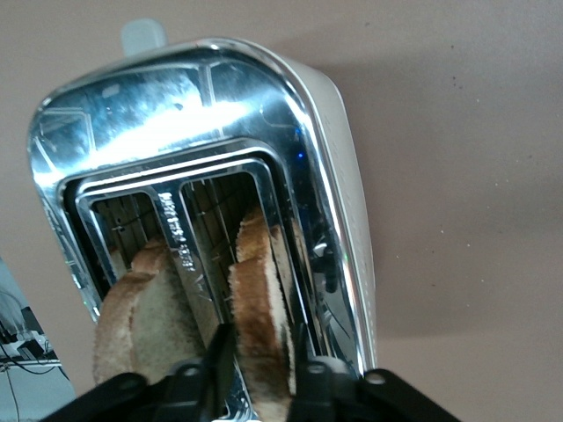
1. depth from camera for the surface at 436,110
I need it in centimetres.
~28.3 cm
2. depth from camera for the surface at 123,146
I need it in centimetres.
~14.7 cm
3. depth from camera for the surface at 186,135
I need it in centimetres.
~13.9 cm
